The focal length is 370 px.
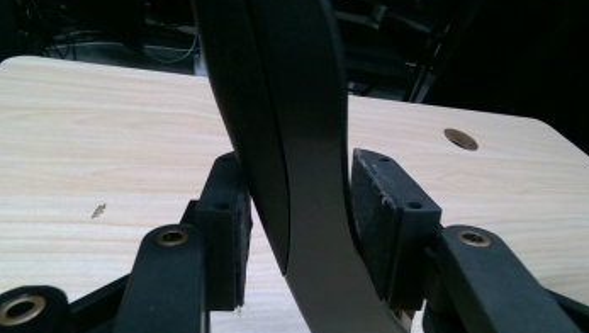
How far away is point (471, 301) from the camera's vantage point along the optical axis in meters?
0.061

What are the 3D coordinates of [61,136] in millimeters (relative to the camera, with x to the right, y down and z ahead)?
(-199, -25, 305)

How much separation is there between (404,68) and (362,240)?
1317 mm

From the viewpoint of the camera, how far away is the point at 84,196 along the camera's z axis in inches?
10.42

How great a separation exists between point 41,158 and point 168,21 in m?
1.789

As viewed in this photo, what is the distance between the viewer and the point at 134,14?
1.383m

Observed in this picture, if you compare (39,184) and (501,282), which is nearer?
(501,282)

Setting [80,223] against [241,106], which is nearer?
[241,106]

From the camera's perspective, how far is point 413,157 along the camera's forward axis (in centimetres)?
44.6

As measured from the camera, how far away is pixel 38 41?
4.547 feet

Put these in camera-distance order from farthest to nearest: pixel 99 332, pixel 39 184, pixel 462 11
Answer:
pixel 462 11 > pixel 39 184 > pixel 99 332

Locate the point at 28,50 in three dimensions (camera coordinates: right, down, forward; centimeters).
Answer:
(-94.8, -41.4, 127.2)

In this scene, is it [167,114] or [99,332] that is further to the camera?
[167,114]

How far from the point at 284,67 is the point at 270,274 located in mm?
216

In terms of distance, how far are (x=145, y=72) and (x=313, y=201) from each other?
399 millimetres

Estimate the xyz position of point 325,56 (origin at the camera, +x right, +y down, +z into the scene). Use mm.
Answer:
(6, -20, 69)

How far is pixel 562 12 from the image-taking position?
3.917 feet

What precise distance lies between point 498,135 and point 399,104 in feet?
0.521

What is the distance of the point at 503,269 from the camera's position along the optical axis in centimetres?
6.6

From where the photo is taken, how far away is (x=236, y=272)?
8.0 cm

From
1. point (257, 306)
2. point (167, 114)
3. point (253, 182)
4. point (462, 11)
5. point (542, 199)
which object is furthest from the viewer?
point (462, 11)

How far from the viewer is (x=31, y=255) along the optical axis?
219 mm

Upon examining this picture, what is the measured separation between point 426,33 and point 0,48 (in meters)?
1.658
